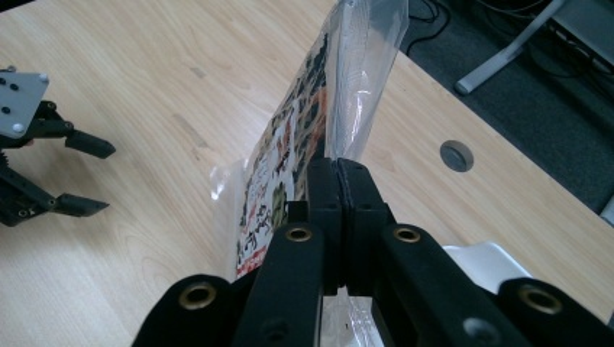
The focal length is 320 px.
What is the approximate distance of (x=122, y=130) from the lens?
0.370 meters

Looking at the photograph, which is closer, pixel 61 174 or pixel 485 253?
pixel 485 253

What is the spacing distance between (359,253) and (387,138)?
35.9 cm

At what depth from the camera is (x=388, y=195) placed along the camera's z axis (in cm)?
38.5

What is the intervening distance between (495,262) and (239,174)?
277 mm

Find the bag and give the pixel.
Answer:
(304, 145)

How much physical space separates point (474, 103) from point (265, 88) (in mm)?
1172

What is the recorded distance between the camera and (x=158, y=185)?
0.350 m

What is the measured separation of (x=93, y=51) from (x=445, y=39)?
1.447 metres

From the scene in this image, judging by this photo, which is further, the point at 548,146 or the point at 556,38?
the point at 556,38

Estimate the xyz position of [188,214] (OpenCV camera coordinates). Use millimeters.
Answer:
(-128, 45, 341)

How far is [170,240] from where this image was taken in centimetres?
32.7

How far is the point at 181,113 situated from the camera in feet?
1.284

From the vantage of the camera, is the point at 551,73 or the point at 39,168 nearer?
the point at 39,168

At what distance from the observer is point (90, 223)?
1.059 ft

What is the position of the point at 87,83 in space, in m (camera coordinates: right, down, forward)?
(-0.273, -0.113, 0.389)

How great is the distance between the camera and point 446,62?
4.505 feet

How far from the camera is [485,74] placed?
4.453 ft
